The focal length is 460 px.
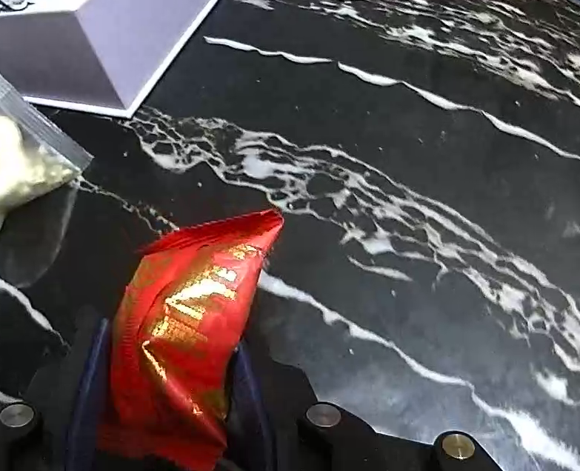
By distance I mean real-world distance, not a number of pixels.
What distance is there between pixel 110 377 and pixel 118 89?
0.13m

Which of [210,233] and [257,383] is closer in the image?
[257,383]

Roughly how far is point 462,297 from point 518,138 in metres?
0.07

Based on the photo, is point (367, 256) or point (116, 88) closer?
point (367, 256)

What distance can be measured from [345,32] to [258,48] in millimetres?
42

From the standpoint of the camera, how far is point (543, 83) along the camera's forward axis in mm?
173

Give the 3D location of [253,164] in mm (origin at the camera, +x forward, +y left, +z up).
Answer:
(165, 13, 26)

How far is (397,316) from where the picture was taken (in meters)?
0.13

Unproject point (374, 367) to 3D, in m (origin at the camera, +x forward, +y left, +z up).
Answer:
(0.125, -0.025, -0.037)

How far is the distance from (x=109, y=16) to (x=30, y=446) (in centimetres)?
15.6

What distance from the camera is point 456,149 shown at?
160 mm

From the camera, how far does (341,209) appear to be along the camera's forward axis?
15.2 centimetres

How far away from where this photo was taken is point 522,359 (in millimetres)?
120

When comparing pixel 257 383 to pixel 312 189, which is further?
pixel 312 189

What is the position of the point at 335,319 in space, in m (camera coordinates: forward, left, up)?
(0.133, -0.014, -0.025)

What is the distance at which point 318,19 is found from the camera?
0.680 feet

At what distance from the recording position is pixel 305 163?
6.40 inches

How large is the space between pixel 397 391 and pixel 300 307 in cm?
3.9

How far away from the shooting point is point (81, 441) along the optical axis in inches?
2.71

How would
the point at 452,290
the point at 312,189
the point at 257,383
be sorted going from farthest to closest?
the point at 312,189 > the point at 452,290 > the point at 257,383

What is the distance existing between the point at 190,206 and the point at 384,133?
0.08m

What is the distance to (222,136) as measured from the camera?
0.17 meters

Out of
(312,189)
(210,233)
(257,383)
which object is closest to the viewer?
(257,383)
